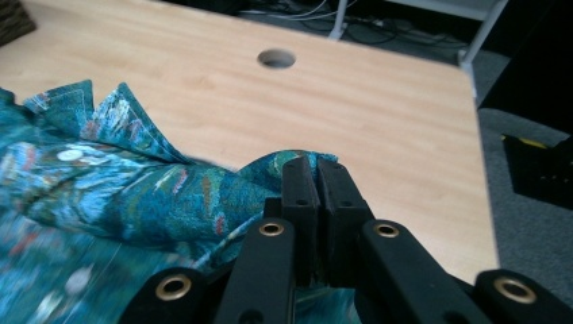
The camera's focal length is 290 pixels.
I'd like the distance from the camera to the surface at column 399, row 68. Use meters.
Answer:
0.388
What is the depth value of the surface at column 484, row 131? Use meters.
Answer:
1.225
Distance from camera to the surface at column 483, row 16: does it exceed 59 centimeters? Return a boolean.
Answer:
True
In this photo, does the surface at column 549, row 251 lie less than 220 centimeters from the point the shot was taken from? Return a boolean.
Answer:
True
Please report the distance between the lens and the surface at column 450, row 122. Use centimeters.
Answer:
32.2
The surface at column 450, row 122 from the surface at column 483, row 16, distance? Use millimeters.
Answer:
1494
